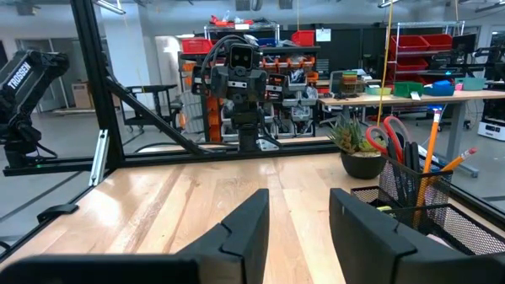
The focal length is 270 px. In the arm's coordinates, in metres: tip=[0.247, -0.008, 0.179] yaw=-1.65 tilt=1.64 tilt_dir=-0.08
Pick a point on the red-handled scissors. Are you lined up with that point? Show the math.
Red-handled scissors: pixel (394, 126)
Where the gripper would land, going straight down: below the picture
Gap right in the picture ~ 0.203 m
Gap up in the picture ~ 0.370 m
Picture right, in the arm's axes = (cos(yaw), sin(yaw)) = (cos(-1.65), sin(-1.65)) = (-0.079, -0.997)
Picture up, in the arm's axes = (-sin(yaw), cos(yaw)) = (0.997, -0.079)
Move = gap right * picture right + gap up * picture up = 0.203 * (-0.079, -0.997) + 0.370 * (0.997, -0.079) = (0.353, -0.232) m
Target = tip + move = (0.247, -0.008) + (0.353, -0.232) = (0.600, -0.240) m
Distance to move = sqrt(0.353**2 + (-0.232)**2) = 0.422 m
Lined up (within 0.02 m)? 0.422 >= 0.02, so no
